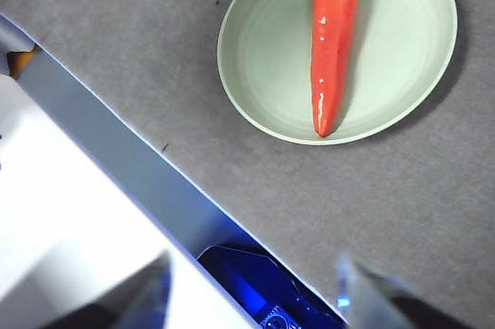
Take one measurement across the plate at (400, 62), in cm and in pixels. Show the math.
Actual size ≈ 19.4 cm
Opposite edges: (216, 55), (452, 48)
Size in pixels = √((452 - 216)² + (55 - 48)²) = 236 px
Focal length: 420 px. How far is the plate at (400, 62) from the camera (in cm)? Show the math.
Depth = focal length × actual size / size in pixels = 420 × 19.4 / 236 = 34.5 cm
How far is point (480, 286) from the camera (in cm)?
29.6
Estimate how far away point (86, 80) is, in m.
0.449
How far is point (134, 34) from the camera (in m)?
0.449
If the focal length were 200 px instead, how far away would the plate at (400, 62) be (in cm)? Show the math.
Depth = focal length × actual size / size in pixels = 200 × 19.4 / 236 = 16.4 cm
